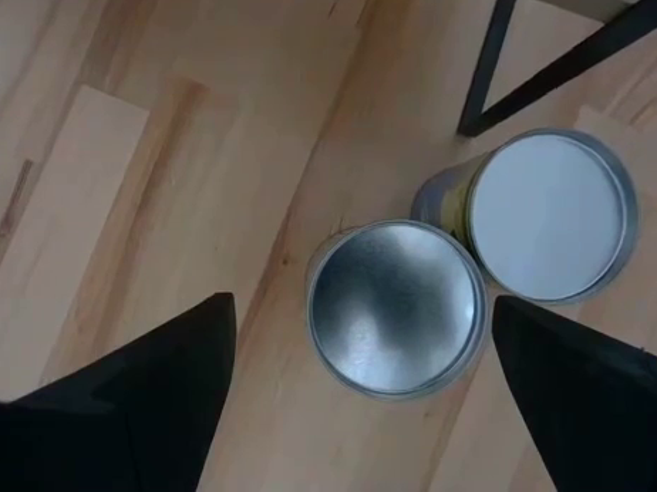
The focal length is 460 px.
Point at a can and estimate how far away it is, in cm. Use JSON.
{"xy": [553, 174], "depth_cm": 17.8}
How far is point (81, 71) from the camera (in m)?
0.258
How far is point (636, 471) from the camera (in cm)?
6.5
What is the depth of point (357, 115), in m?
0.267
